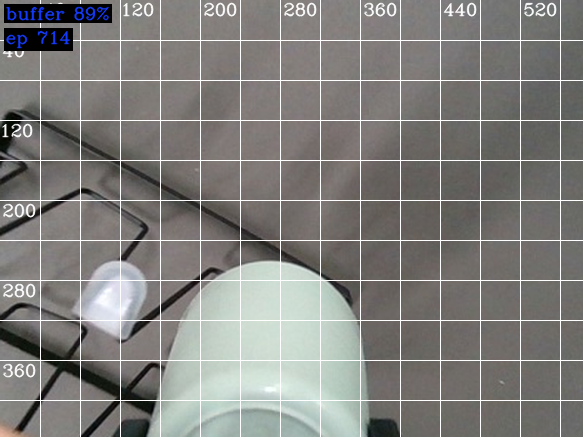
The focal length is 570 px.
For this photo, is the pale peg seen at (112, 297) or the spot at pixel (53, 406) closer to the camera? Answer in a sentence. It's the pale peg seen at (112, 297).
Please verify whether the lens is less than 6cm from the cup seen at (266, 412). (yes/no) no
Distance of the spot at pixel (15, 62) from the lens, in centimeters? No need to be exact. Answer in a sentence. The depth is 32cm.
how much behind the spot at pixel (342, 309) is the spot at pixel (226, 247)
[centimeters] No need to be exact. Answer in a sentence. It's 16cm deeper.
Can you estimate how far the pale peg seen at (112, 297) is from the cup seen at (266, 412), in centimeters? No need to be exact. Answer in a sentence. It comes to 9cm.
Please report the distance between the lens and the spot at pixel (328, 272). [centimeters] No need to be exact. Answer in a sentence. Its depth is about 35cm.
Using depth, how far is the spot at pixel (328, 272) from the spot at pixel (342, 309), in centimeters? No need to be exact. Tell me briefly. Somewhere around 17cm.
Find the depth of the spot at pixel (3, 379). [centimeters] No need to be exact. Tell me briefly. 35cm, roughly.
